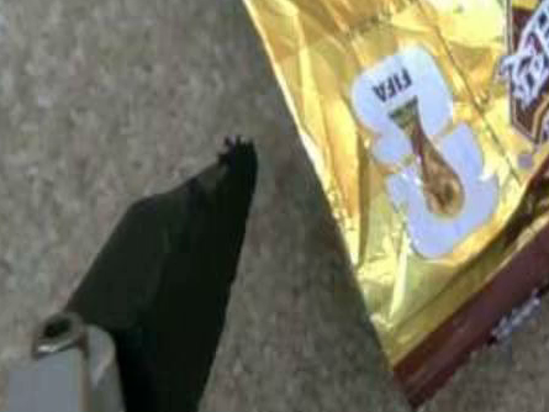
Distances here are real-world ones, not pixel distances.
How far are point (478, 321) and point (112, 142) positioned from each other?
81mm

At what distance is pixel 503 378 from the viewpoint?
0.127m

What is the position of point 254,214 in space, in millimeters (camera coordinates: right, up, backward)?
(-3, -1, -133)

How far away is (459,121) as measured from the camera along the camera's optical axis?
0.111 metres

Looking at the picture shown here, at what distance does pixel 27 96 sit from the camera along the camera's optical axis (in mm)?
138

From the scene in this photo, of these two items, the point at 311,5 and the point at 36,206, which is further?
the point at 36,206

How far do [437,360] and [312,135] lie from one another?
40mm

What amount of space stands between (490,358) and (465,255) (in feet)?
0.090

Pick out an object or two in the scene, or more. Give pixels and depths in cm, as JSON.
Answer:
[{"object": "crinkled gold foil bar wrapper", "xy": [407, 49], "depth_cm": 11.3}]

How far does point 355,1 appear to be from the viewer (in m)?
0.115

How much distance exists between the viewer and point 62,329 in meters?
0.087

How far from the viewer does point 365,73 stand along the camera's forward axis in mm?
113

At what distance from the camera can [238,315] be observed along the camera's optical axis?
0.133m

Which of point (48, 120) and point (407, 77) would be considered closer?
point (407, 77)

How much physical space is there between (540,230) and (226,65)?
0.071 meters

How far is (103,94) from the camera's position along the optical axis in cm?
13.6

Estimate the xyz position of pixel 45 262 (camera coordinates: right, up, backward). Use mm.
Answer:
(-47, -9, -138)

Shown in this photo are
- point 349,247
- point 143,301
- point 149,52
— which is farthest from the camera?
point 149,52
